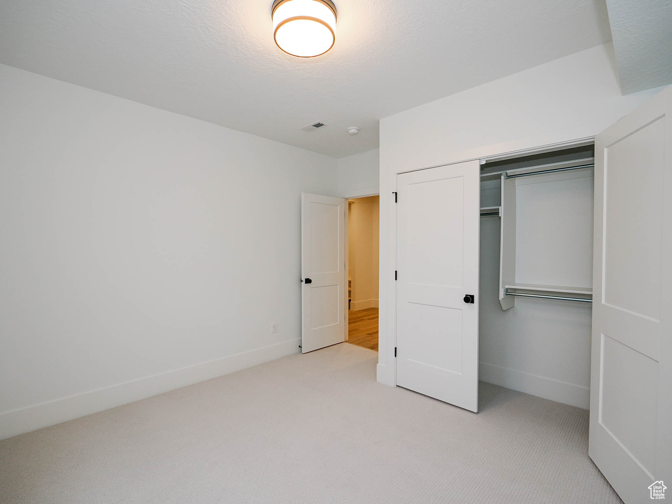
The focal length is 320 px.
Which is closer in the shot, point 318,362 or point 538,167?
point 538,167

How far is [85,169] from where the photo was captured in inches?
109

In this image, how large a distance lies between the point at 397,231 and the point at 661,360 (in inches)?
83.5

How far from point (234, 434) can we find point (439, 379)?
181cm

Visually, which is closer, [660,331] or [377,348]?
[660,331]

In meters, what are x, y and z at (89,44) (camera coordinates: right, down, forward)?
(-1.66, -1.40, 2.18)

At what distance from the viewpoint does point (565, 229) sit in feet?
9.77

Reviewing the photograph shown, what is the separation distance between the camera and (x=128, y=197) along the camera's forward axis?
300cm

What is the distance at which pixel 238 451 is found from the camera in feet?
7.32

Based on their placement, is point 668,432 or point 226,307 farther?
point 226,307

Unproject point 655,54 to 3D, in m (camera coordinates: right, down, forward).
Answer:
(1.75, -1.08, 1.77)

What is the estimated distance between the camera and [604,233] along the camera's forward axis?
2.00 m

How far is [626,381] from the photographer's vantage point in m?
1.75

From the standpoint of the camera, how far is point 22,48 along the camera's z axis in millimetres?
2215

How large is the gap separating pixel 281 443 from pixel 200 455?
0.54m

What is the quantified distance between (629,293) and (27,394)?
4.15 m

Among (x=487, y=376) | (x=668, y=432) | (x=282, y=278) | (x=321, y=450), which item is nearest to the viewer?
(x=668, y=432)

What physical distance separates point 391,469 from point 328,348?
261 centimetres

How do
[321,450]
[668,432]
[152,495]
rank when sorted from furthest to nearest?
[321,450], [152,495], [668,432]

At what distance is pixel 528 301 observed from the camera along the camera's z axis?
3.20m

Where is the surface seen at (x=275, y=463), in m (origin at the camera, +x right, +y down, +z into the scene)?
(-0.39, 1.37, 2.09)

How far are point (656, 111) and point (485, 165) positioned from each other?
1.86 m

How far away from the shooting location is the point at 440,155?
9.71ft
